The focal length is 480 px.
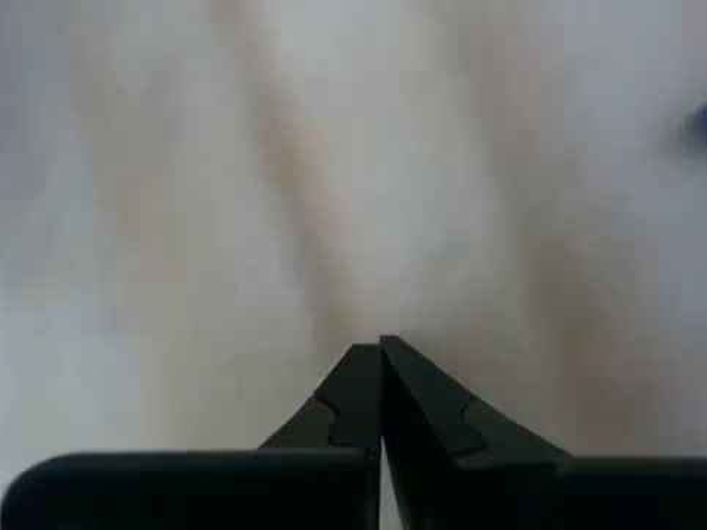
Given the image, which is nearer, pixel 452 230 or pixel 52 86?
pixel 452 230

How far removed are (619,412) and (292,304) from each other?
6.9 cm

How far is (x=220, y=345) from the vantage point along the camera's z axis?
112mm

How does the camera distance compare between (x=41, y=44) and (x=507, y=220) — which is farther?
(x=41, y=44)

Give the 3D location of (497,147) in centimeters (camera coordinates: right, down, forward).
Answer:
(2.8, -2.3, 9.5)

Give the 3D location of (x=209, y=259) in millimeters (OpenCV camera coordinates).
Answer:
(-34, -1, 111)

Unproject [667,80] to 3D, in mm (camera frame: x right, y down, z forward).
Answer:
(56, -33, 88)

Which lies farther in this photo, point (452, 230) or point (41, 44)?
point (41, 44)

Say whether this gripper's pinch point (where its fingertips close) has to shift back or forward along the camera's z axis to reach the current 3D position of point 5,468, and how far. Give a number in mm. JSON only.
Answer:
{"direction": "forward", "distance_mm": 20}

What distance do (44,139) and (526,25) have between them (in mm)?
119

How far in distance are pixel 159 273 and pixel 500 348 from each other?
0.263 ft

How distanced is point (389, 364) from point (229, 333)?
0.042 metres

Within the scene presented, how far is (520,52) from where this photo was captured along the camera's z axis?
0.307 ft

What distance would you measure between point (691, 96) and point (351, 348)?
78 millimetres

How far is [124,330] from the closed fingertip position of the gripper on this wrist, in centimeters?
6.4

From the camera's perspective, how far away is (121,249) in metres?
0.117

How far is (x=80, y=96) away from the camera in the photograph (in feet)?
0.388

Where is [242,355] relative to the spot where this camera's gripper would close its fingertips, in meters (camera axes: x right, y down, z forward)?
(-0.031, 0.001, 0.001)

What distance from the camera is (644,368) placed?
9.1 centimetres

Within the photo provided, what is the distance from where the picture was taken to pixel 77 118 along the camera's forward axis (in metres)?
0.119

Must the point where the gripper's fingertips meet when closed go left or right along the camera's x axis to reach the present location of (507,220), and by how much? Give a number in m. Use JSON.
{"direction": "right", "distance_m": 0.025}

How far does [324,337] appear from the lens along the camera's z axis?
105mm

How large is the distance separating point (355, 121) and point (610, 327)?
0.065 meters

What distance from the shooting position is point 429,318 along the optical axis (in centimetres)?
10.0

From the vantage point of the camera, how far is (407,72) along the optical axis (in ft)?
0.324
